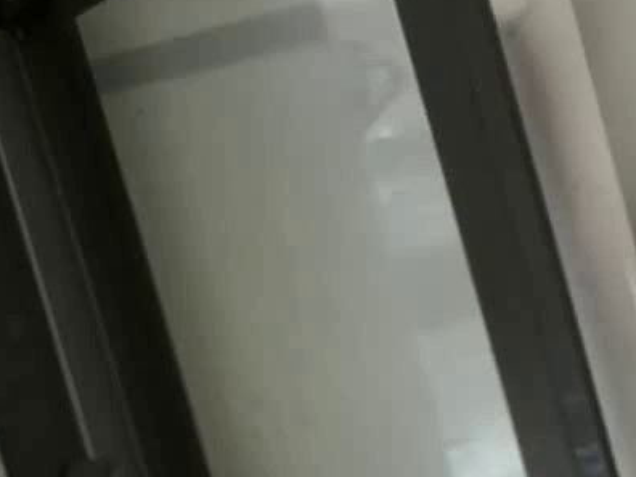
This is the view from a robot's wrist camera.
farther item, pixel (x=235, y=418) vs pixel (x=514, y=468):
Pixel (x=235, y=418)
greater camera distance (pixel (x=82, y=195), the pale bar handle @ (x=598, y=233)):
Pixel (x=82, y=195)
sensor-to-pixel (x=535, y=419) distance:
13.5 inches
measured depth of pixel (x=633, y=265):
14.3 inches
